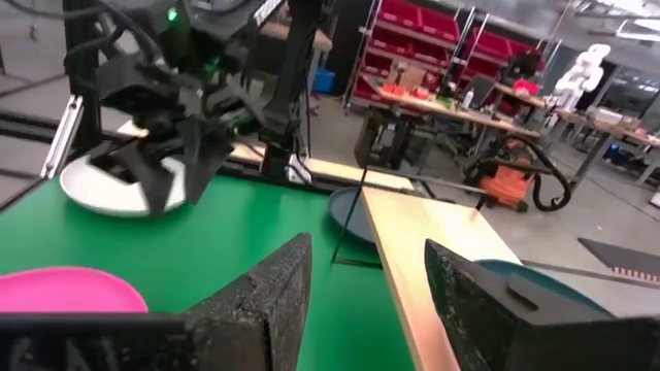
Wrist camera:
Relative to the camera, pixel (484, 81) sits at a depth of 134.3 in.
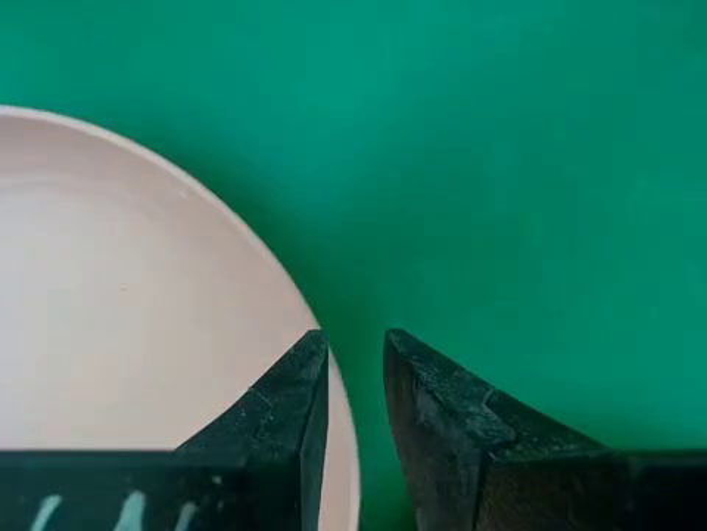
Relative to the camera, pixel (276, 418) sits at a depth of 2.5 in.
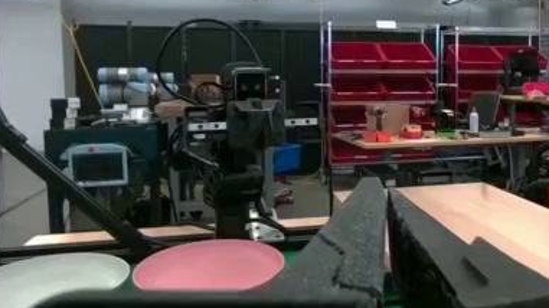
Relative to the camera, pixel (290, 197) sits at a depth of 149.7 in.
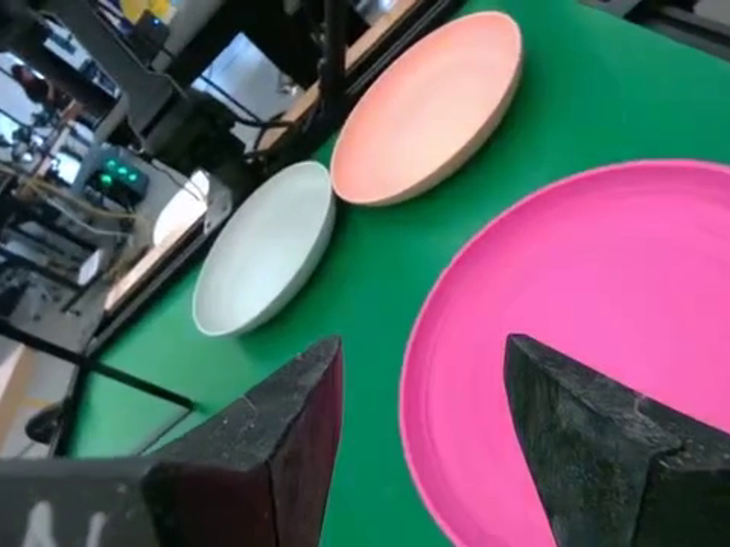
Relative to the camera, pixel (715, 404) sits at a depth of 6.9 in.
